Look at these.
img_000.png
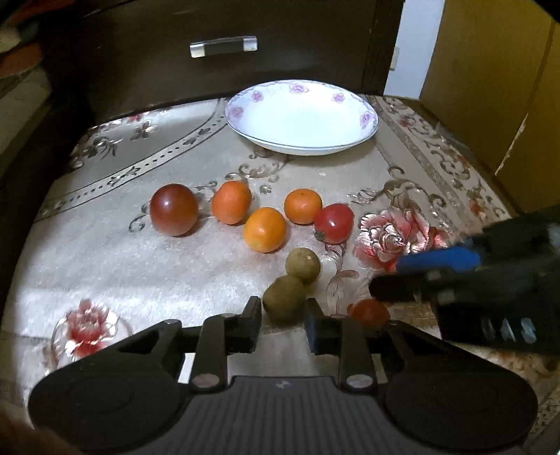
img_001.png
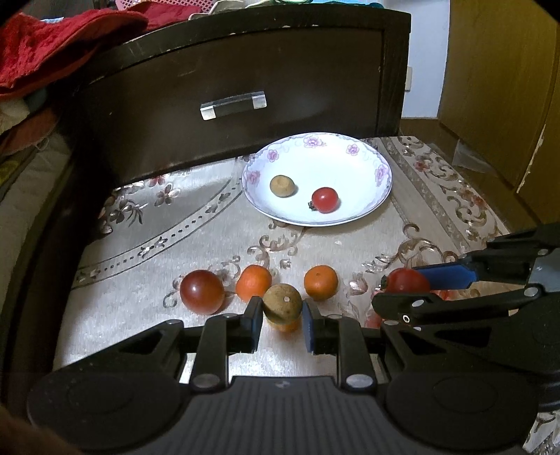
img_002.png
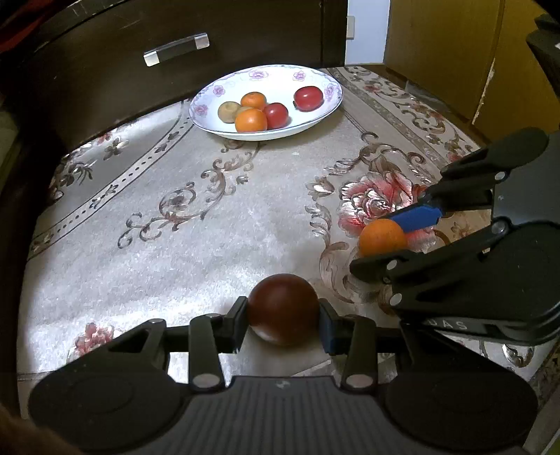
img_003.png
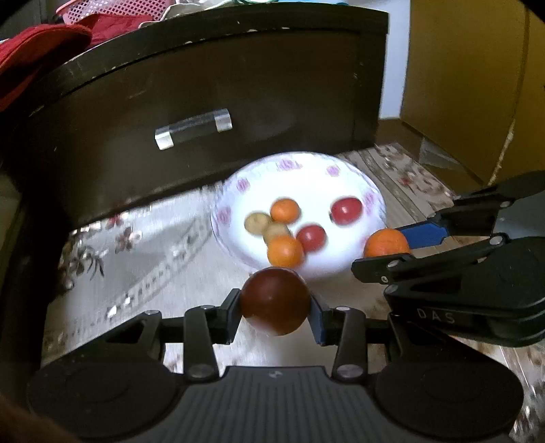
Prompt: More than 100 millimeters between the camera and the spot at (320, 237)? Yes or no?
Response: yes

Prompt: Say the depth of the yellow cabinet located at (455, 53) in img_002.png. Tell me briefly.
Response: It's 463 millimeters away.

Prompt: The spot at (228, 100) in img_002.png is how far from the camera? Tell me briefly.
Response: Depth: 302 millimeters.

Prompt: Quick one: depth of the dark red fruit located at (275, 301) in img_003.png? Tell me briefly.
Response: 123 millimeters.

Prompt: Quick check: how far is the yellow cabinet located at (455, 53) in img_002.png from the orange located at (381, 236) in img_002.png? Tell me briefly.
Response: They're about 751 millimeters apart.

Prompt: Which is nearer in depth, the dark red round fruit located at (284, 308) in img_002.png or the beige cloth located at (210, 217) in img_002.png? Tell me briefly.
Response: The dark red round fruit is nearer the lens.

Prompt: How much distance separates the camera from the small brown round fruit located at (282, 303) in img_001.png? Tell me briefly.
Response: Maybe 140 millimeters.

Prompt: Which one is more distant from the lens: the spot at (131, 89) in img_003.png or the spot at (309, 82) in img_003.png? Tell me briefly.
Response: The spot at (309, 82) in img_003.png, I'd say.

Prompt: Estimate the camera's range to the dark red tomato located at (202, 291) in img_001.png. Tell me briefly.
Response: 211 millimeters, roughly.

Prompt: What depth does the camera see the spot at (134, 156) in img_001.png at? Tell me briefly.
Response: 344 millimeters, roughly.

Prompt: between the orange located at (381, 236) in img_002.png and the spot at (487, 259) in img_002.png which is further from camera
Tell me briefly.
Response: The orange located at (381, 236) in img_002.png, I'd say.

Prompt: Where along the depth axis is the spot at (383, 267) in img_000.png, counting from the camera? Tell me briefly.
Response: Close to 192 millimeters.

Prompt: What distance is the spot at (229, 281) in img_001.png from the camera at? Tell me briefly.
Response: Approximately 254 millimeters.

